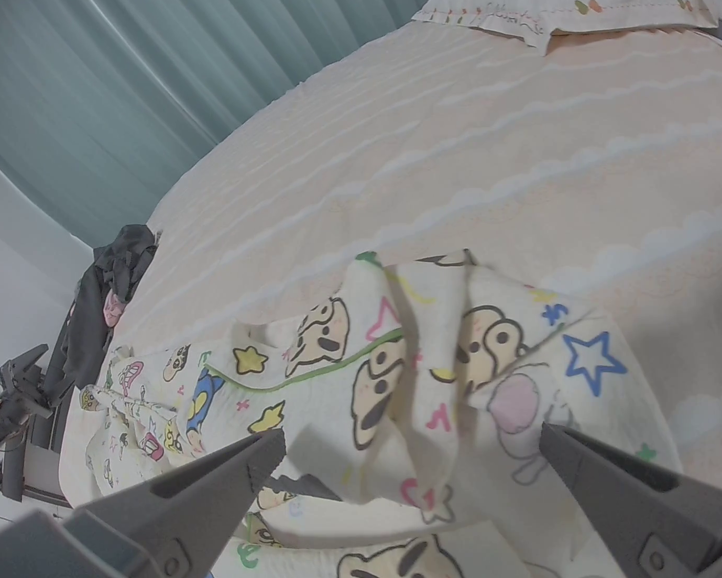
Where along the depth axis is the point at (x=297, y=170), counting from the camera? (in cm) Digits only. 33.8
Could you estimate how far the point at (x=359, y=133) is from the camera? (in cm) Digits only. 30.4
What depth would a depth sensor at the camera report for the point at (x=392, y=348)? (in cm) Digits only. 9.7
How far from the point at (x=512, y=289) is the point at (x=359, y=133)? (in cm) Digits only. 28.4
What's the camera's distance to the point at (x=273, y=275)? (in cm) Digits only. 23.2
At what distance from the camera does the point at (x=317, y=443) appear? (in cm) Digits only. 9.5
